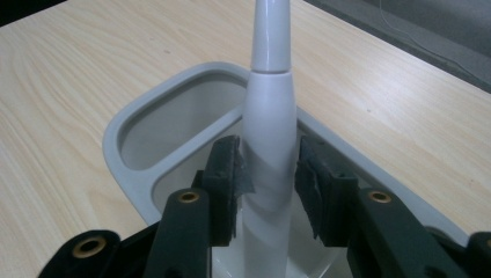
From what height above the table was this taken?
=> 20.3 cm
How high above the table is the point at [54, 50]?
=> 0.0 cm
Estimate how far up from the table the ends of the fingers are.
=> 10.3 cm
